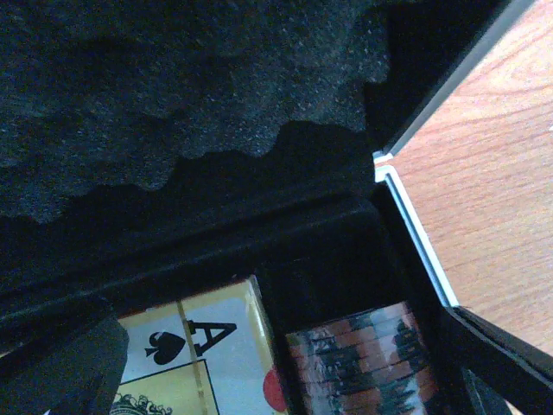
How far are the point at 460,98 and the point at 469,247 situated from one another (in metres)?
0.071

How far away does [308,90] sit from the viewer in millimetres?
78

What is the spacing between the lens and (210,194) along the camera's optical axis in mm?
101

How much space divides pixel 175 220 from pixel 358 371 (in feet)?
0.211

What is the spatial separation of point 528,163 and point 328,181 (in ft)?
0.333

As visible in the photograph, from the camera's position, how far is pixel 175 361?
100mm

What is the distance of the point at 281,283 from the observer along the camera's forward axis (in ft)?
0.351

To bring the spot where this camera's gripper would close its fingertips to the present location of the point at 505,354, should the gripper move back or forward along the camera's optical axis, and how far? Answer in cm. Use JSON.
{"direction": "back", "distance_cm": 3.1}

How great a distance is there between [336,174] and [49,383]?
8.5 centimetres

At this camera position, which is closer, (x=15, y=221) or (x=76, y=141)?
(x=76, y=141)

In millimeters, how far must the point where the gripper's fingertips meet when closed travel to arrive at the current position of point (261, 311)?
11

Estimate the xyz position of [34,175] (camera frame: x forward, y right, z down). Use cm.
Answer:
(8.1, -5.9, -0.8)

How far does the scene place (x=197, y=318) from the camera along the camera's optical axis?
4.09 inches

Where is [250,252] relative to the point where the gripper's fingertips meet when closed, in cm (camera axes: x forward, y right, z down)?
(0.7, -0.9, -2.0)

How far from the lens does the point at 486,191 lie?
0.462 feet

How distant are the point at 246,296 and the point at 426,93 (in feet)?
0.245

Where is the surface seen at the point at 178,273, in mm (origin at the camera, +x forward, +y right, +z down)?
(102, -30, 20)

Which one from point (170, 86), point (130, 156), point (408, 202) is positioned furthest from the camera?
point (408, 202)

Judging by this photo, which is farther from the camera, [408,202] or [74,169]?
[408,202]

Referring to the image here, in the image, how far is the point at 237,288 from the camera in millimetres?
106

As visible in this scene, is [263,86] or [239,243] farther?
[239,243]

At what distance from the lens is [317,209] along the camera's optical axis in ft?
0.339

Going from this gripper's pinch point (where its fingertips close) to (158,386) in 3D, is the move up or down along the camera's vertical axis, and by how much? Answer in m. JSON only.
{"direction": "down", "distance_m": 0.019}

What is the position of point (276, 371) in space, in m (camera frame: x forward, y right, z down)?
(0.098, 0.000, 0.048)

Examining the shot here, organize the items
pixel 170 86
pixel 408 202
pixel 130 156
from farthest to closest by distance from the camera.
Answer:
pixel 408 202
pixel 130 156
pixel 170 86

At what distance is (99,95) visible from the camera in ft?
0.195
